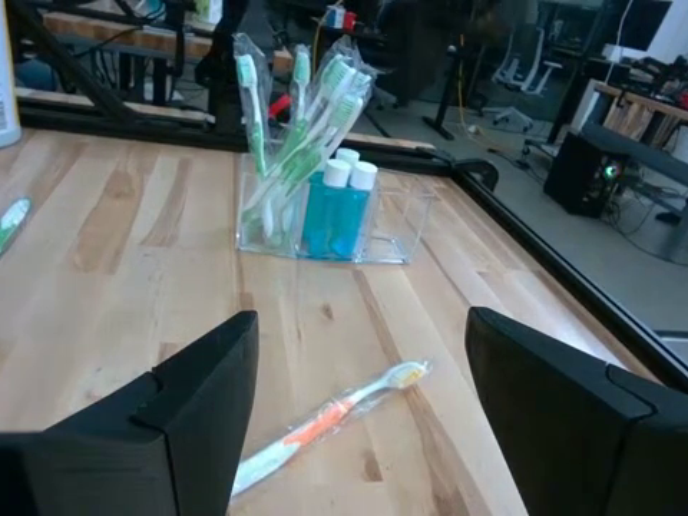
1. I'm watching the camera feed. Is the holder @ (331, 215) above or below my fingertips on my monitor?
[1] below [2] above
2
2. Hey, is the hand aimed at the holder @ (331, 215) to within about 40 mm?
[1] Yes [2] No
2
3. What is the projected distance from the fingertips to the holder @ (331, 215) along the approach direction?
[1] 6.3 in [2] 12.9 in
2
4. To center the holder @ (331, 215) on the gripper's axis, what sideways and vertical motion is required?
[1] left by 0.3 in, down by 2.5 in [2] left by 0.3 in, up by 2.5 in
1
